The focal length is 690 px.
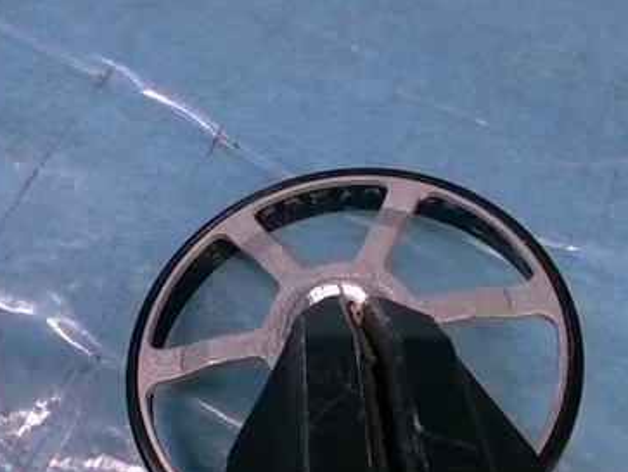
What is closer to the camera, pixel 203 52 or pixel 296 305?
pixel 296 305

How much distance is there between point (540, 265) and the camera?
0.137 meters

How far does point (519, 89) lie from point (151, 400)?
0.122 m

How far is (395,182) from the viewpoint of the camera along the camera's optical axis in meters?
0.145

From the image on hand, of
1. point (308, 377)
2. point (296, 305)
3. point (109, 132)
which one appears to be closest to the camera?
point (308, 377)

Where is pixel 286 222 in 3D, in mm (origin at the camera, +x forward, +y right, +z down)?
(150, -6, -3)

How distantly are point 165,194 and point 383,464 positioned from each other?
11.0 centimetres

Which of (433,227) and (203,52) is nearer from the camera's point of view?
(433,227)

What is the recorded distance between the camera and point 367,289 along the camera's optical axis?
0.400 feet

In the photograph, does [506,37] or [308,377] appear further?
[506,37]

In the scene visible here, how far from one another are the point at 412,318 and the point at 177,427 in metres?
0.071

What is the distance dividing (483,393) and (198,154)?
0.110 metres

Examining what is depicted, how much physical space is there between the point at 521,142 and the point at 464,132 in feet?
0.047

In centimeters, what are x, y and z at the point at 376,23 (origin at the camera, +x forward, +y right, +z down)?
(19.1, 1.7, -5.9)

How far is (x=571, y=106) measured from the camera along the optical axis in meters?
0.179

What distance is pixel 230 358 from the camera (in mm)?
126

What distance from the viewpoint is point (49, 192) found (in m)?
0.162

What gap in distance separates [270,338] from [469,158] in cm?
7.4

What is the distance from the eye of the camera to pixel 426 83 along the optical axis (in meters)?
0.181

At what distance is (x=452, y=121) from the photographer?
6.90 inches

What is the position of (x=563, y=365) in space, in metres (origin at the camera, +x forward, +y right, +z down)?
(0.135, 0.049, 0.025)

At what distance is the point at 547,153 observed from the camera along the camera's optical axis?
6.75 inches

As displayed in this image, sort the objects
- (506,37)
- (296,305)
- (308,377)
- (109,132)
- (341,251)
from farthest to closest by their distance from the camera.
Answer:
(506,37) > (109,132) > (341,251) > (296,305) > (308,377)
